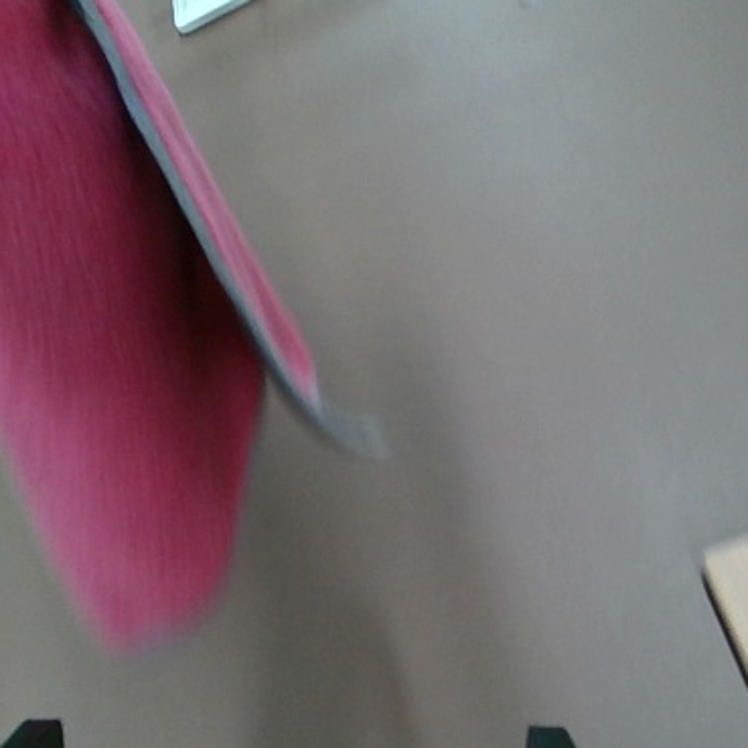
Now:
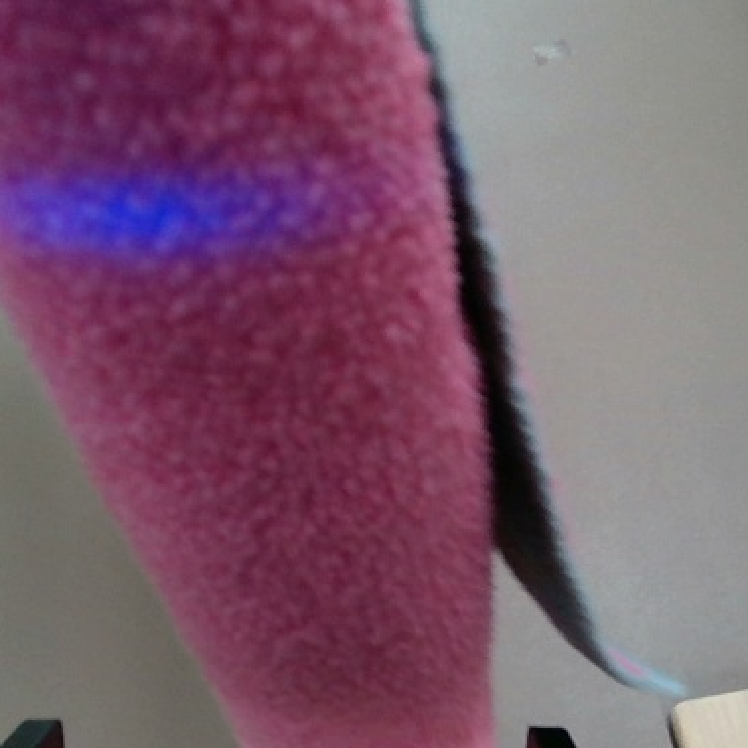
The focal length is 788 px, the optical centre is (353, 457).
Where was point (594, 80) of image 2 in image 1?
[576, 10]
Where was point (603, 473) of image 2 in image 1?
[616, 361]
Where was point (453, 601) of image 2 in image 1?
moved
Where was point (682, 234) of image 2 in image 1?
[672, 132]
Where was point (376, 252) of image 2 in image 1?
moved
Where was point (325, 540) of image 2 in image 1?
moved
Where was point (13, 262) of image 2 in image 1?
moved
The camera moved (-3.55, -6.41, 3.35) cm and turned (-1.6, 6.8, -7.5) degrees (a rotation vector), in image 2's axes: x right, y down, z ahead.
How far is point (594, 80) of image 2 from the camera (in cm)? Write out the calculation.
Same point in image 1: (576, 10)
Lens distortion: small
Without the rotation = (576, 10) rotated by (1.6, -6.8, 7.5) degrees = (537, 21)
Parallax in y = 21 − 80 = -59 px
Pixels from centre = 21 − 457 = -436 px
Depth = (focal length × move down − pixels from centre × move ahead) ÷ parallax = (788 × (-6.41) − (-436) × 3.35) ÷ (-59) = (-5051.08 − (-1460.6)) ÷ (-59) = -3590.48 ÷ (-59) = 60.9 cm
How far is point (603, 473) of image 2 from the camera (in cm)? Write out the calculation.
Same point in image 1: (616, 361)
Lens distortion: small
Without the rotation = (616, 361) rotated by (1.6, -6.8, 7.5) degrees = (528, 370)
Parallax in y = 370 − 473 = -103 px
Pixels from centre = 370 − 457 = -87 px
Depth = (focal length × move down − pixels from centre × move ahead) ÷ parallax = (788 × (-6.41) − (-87) × 3.35) ÷ (-103) = (-5051.08 − (-291.45)) ÷ (-103) = -4759.63 ÷ (-103) = 46.2 cm
